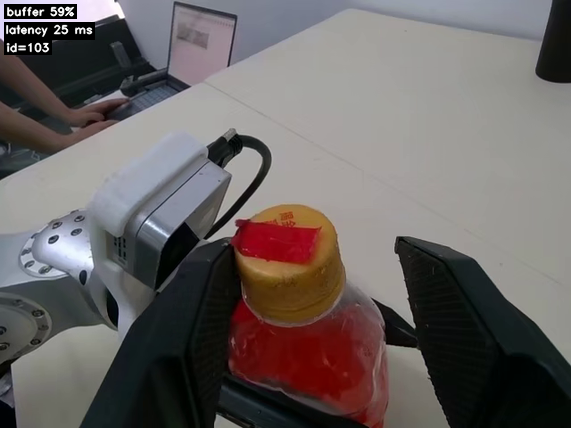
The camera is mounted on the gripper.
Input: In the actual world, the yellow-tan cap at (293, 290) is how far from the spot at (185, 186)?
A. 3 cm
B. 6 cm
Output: B. 6 cm
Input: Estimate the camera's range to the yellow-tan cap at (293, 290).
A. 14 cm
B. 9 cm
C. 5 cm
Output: B. 9 cm
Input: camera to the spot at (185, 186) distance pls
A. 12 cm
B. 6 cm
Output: A. 12 cm
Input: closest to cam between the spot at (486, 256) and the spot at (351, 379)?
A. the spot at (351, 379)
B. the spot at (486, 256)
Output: A. the spot at (351, 379)
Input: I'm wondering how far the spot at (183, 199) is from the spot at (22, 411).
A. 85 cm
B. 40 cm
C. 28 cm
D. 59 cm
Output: C. 28 cm
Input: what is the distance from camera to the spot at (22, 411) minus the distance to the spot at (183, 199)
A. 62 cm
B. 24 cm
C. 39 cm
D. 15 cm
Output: D. 15 cm
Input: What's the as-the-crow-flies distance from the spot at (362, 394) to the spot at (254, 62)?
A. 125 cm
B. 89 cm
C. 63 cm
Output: C. 63 cm
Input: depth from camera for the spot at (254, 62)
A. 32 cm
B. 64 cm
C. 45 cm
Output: B. 64 cm
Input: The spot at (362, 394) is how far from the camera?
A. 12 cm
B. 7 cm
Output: A. 12 cm
